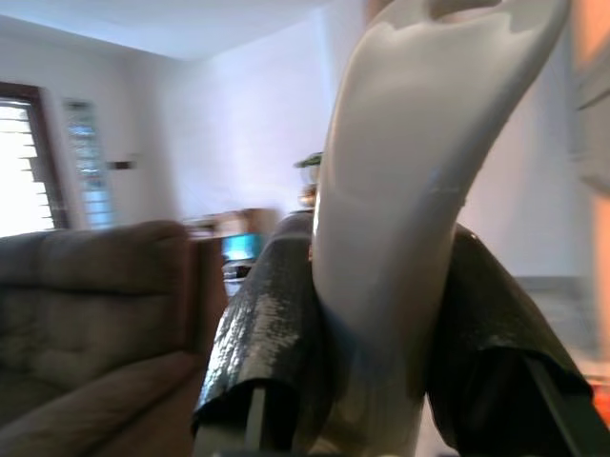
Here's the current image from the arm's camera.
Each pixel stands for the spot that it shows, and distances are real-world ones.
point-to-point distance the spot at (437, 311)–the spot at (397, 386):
15 millimetres
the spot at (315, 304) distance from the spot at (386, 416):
27 millimetres
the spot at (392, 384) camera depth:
65 millimetres
